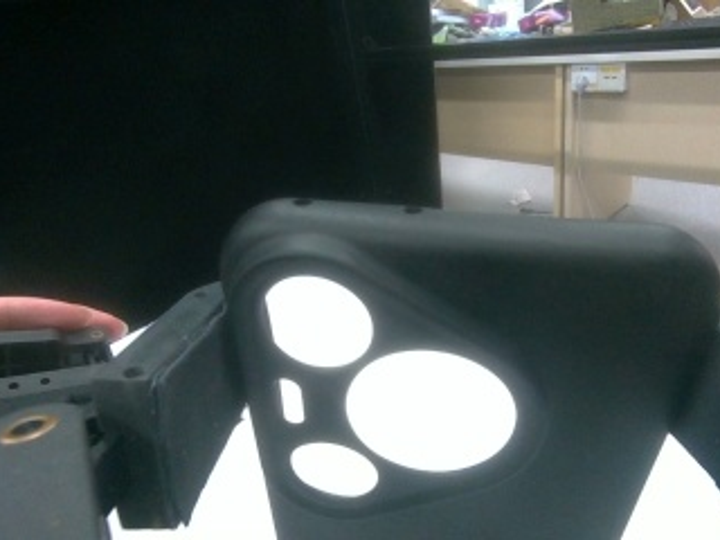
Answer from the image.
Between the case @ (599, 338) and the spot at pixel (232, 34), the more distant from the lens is the spot at pixel (232, 34).
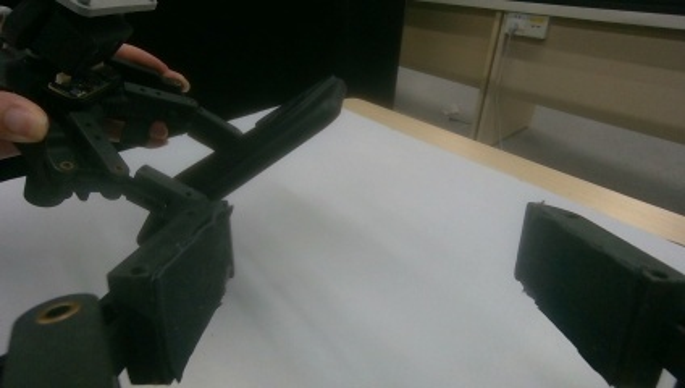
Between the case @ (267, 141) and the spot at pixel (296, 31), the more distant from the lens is the spot at pixel (296, 31).
